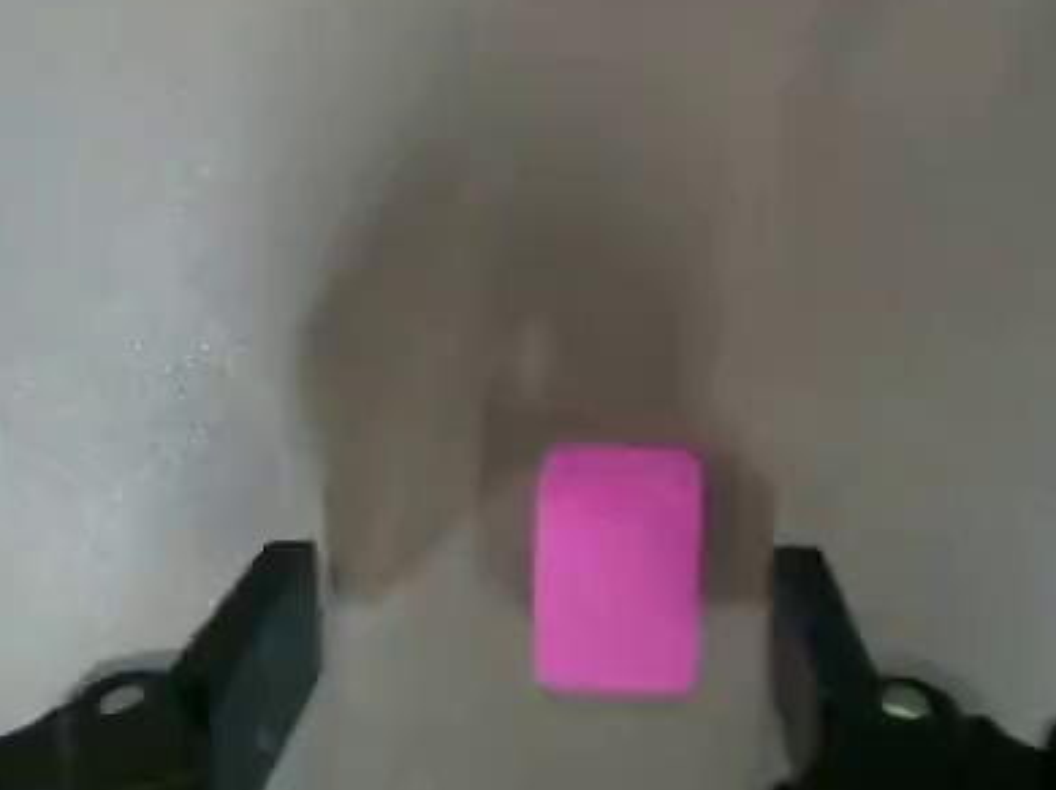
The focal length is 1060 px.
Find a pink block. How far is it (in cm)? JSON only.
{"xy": [620, 509], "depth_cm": 14.2}
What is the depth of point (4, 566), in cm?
16.6
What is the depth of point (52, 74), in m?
0.149
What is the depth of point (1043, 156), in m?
0.144
